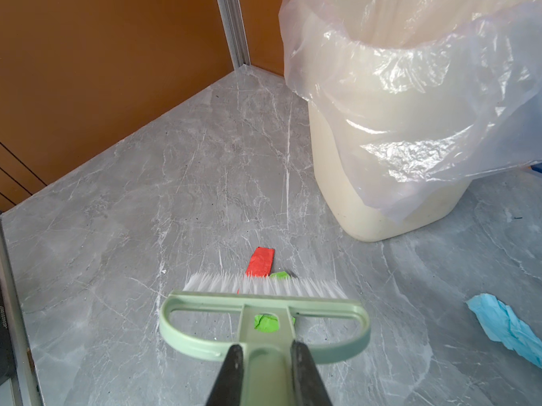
Q1. For pixel (230, 350) and pixel (339, 170), which is farther from the camera? Use a full sentence.
A1. For pixel (230, 350) versus pixel (339, 170), the deeper object is pixel (339, 170).

Q2. Which is more close to camera, pixel (453, 44) or pixel (243, 395)? Use a full sentence.
A2. In the comparison between pixel (453, 44) and pixel (243, 395), the closer to the camera is pixel (243, 395).

Q3. What is the direct line distance between pixel (339, 170) and pixel (291, 56)? Roughly is fine. Use a full sentence.
A3. The direct distance between pixel (339, 170) and pixel (291, 56) works out to 13 cm.

